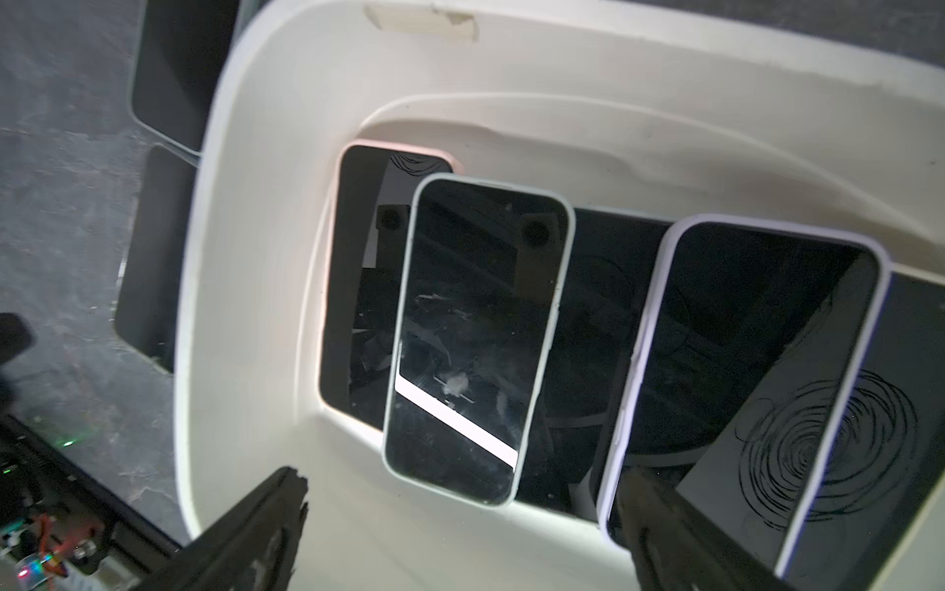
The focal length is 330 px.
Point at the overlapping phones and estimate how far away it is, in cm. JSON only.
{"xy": [475, 333], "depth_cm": 15.5}
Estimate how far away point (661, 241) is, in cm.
14.4
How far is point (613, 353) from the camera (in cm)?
15.2
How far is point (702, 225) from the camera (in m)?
0.137
